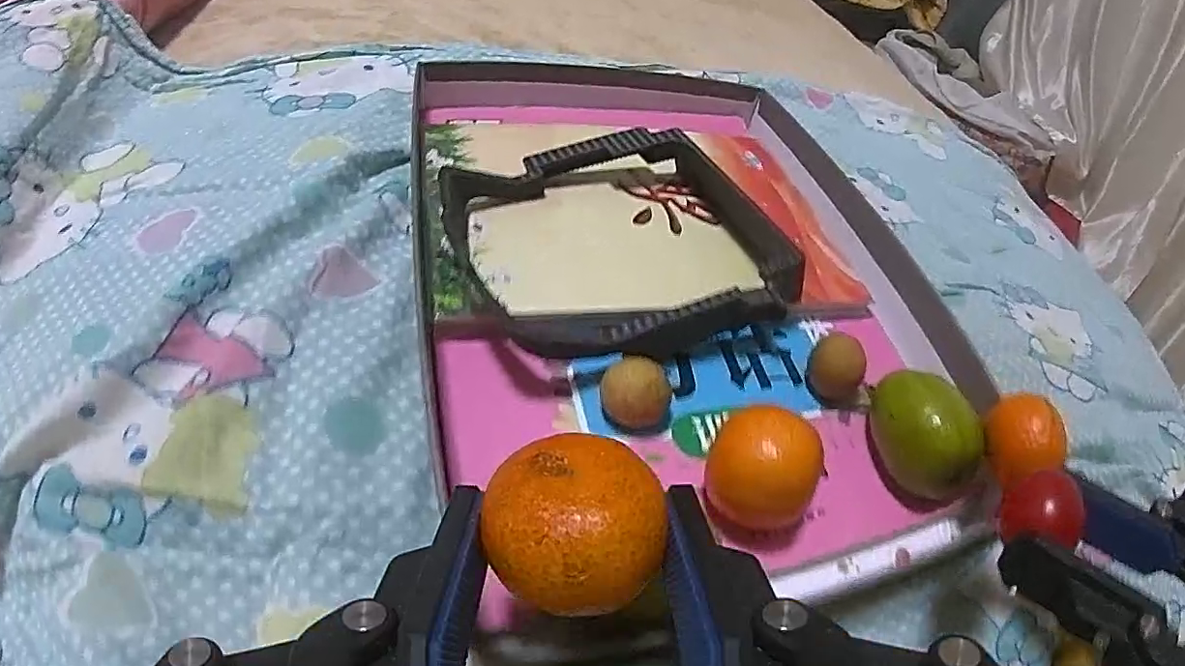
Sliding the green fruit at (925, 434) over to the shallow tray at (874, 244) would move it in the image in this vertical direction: up.
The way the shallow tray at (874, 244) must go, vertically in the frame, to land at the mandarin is down.
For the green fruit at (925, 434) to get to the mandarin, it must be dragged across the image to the left.
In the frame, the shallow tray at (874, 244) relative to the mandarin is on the right.
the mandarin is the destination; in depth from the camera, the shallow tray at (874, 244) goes closer
